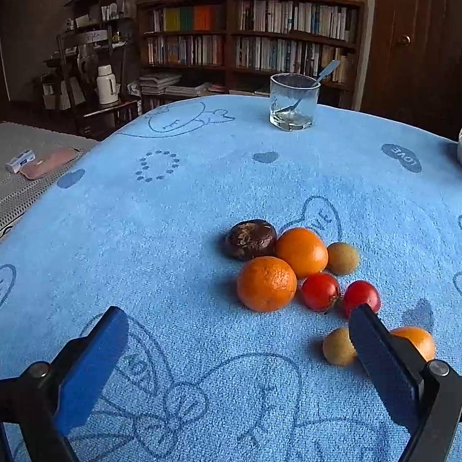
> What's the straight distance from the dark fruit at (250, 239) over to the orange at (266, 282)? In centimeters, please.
4.7 cm
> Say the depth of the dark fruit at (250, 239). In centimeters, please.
22.1 cm
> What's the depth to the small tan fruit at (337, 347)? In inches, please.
6.3 in
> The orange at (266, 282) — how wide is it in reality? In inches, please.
1.6 in
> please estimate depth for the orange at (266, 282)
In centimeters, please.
18.2 cm
